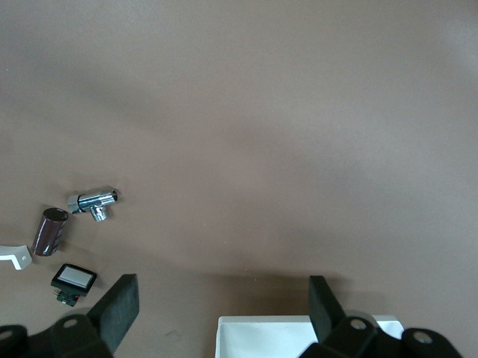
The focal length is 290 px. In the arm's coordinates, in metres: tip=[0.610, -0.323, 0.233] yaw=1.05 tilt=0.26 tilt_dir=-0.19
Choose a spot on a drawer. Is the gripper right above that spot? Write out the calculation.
Drawer: pixel (298, 335)
Spot straight below the gripper: (218, 170)
Error right in the image ~ 0.098 m
Error up in the image ~ -0.213 m
Image right, in the arm's axes = (cos(yaw), sin(yaw)) = (cos(1.05), sin(1.05)) = (0.498, 0.867)
Image up, in the arm's axes = (-sin(yaw), cos(yaw)) = (-0.867, 0.498)
Move = error right * image right + error up * image up = 0.098 * (0.498, 0.867) + (-0.213) * (-0.867, 0.498) = (0.233, -0.021) m
Goal = tip + move = (0.610, -0.323) + (0.233, -0.021) = (0.843, -0.344) m
Distance to move = sqrt(0.233**2 + (-0.021)**2) = 0.234 m
Lined up (within 0.02 m)? 0.234 >= 0.02, so no
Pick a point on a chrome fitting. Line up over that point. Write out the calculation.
Chrome fitting: pixel (92, 202)
Spot straight below the gripper: (218, 170)
Error right in the image ~ -0.163 m
Error up in the image ~ -0.031 m
Image right, in the arm's axes = (cos(yaw), sin(yaw)) = (cos(1.05), sin(1.05)) = (0.498, 0.867)
Image up, in the arm's axes = (-sin(yaw), cos(yaw)) = (-0.867, 0.498)
Move = error right * image right + error up * image up = -0.163 * (0.498, 0.867) + (-0.031) * (-0.867, 0.498) = (-0.054, -0.157) m
Goal = tip + move = (0.610, -0.323) + (-0.054, -0.157) = (0.556, -0.480) m
Distance to move = sqrt((-0.054)**2 + (-0.157)**2) = 0.166 m
Lined up before moving (within 0.02 m)? 0.166 >= 0.02, so no
